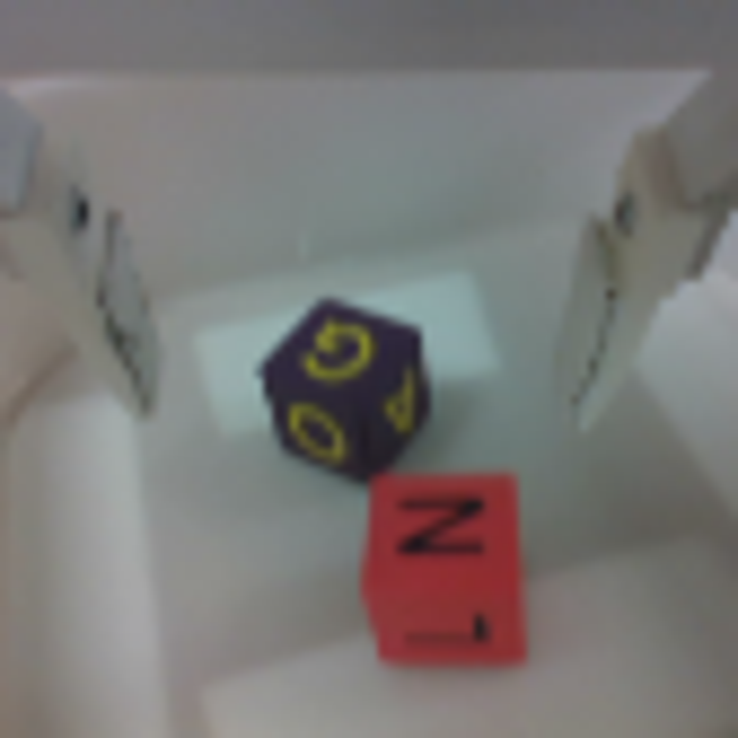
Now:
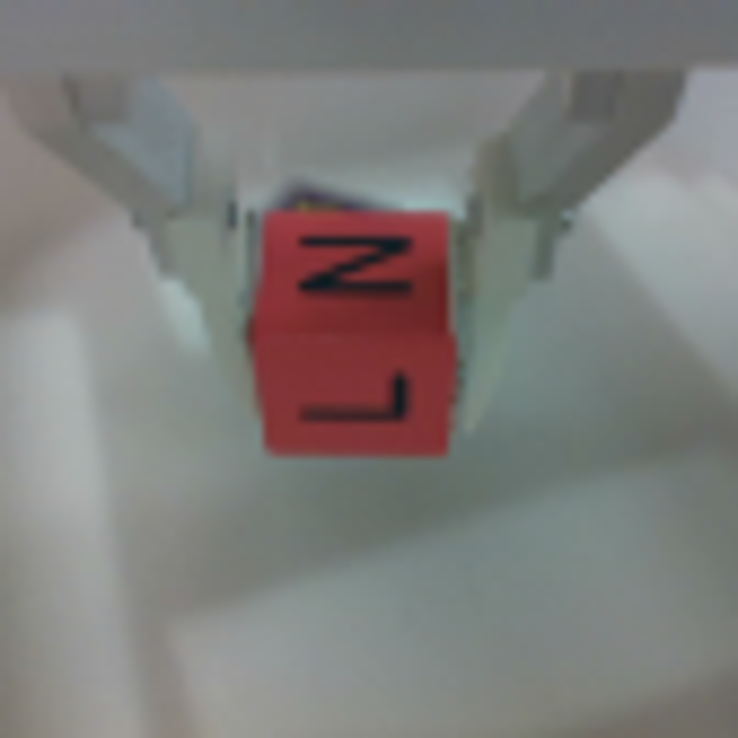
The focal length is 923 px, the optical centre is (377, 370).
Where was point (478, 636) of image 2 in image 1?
[464, 694]
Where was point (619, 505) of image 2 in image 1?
[596, 571]
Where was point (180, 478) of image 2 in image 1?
[205, 537]
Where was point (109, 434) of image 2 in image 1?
[144, 494]
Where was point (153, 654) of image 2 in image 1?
[181, 703]
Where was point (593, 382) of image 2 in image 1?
[579, 448]
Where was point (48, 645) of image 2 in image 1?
[91, 693]
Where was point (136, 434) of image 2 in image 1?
[167, 494]
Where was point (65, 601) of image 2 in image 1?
[106, 652]
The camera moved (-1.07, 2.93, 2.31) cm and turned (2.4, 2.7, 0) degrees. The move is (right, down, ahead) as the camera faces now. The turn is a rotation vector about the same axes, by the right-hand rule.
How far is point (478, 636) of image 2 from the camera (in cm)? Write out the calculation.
Same point in image 1: (464, 694)
Lens distortion: small
Corrected for the turn = (464, 694) rotated by (-2.4, -2.7, 0) degrees = (421, 737)
Parallax in y = 737 - 636 = 101 px
Pixels from centre = 737 - 370 = 367 px
Depth = (focal length * move down - pixels from centre * move ahead) / parallax = (923 * 2.93 - 367 * 2.31) / 101 = (2704.39 - 847.77) / 101 = 1856.62 / 101 = 18.4 cm
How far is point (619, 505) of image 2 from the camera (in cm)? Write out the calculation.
Same point in image 1: (596, 571)
Lens distortion: small
Corrected for the turn = (596, 571) rotated by (-2.4, -2.7, 0) degrees = (552, 610)
Parallax in y = 610 - 505 = 105 px
Pixels from centre = 610 - 370 = 240 px
Depth = (focal length * move down - pixels from centre * move ahead) / parallax = (923 * 2.93 - 240 * 2.31) / 105 = (2704.39 - 554.4) / 105 = 2149.99 / 105 = 20.5 cm
